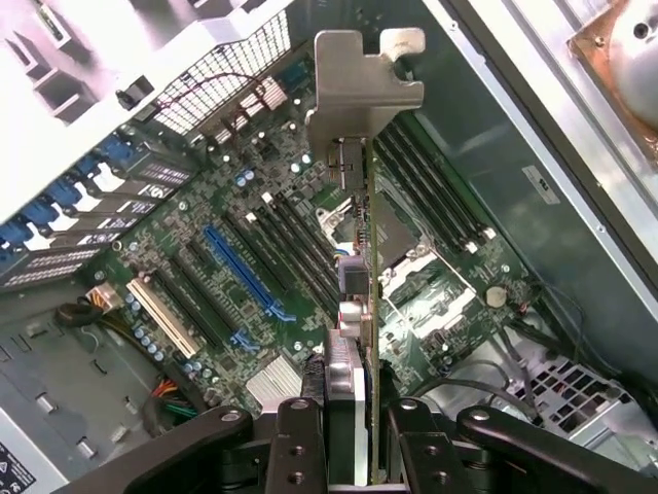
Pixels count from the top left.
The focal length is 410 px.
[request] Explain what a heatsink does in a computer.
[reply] A heatsink draws heat away from a component and releases it into the air.
[request] If I'm looking through this camera, how far away is the gpu at 356,328 (inches)? Return JSON.
[reply] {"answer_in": 5.5}
[request] The point at 35,86 — depth (inches)? Return JSON.
[reply] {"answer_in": 12.8}
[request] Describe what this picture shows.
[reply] A black gripper holds an expansion card with a metal bracket above a green motherboard inside an open computer case.
[request] Is the motherboard at 206,216 more than 28 inches from where the picture was taken? Return JSON.
[reply] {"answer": false}
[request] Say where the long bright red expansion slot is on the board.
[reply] The long bright slot is blue, not red, and it is left of the held card.
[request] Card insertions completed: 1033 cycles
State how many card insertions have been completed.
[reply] 1033 card insertion cycles have been completed.
